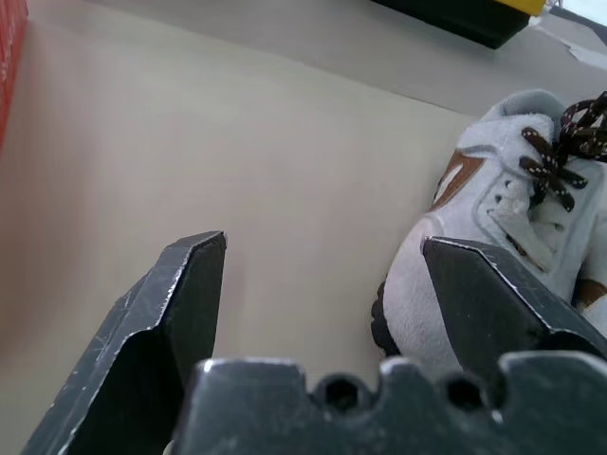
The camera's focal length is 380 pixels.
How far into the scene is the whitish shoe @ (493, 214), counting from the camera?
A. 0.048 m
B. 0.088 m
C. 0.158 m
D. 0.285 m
C
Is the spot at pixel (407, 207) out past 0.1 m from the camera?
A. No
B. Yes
B
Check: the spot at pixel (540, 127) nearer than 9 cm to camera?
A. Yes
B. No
B
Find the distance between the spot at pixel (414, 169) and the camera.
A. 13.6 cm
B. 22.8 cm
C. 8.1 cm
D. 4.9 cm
B
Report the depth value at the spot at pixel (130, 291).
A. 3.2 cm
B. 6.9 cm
B
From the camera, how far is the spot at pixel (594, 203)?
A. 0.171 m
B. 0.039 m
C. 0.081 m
A
